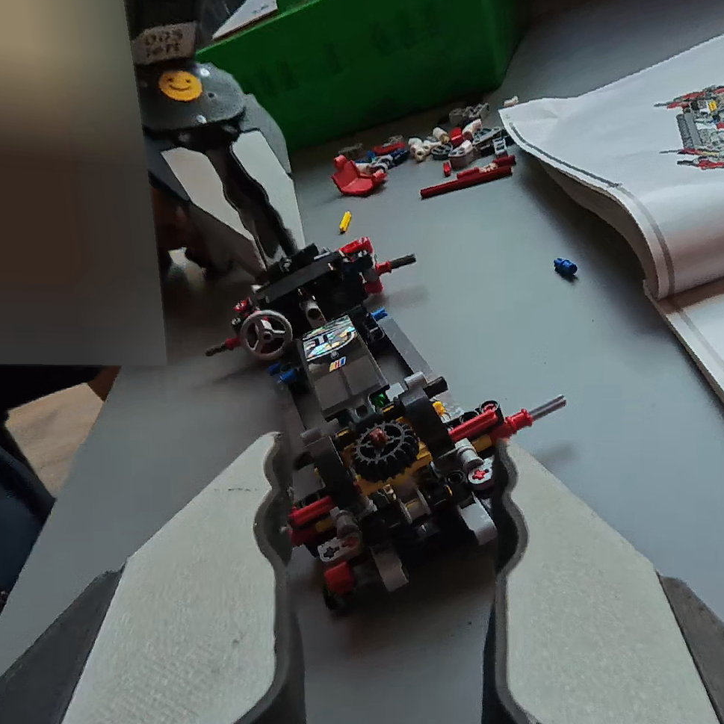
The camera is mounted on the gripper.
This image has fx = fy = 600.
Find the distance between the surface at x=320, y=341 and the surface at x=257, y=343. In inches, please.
About 2.1 in.

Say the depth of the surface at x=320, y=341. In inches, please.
About 9.5 in.

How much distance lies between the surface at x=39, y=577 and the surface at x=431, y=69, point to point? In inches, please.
About 19.5 in.

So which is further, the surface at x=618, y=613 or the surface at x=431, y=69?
The surface at x=431, y=69.

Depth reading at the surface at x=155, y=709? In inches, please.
About 2.5 in.

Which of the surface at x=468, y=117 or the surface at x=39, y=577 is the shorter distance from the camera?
The surface at x=39, y=577.

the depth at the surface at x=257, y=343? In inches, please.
About 11.2 in.

